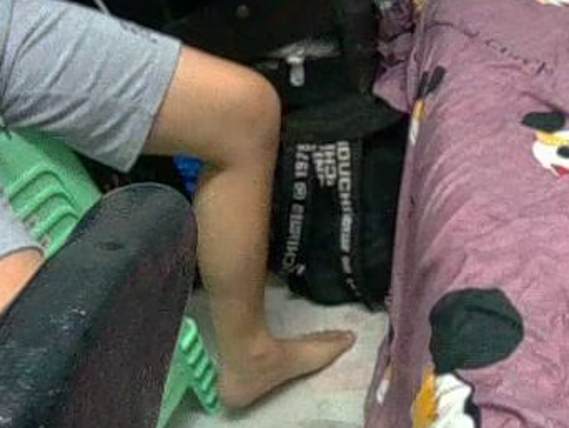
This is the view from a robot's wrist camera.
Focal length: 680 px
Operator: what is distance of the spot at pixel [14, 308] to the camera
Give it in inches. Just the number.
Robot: 2.8
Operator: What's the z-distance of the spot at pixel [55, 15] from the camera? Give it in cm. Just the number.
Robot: 79.3
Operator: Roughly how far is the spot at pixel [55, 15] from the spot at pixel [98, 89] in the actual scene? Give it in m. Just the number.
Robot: 0.095
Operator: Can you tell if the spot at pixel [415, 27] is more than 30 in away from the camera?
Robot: Yes
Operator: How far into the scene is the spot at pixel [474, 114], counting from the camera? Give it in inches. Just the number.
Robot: 33.4
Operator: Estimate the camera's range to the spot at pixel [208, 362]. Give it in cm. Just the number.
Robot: 106.9
